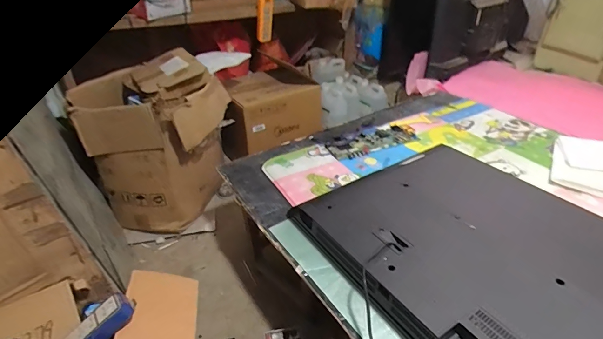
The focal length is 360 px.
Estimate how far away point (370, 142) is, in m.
1.133
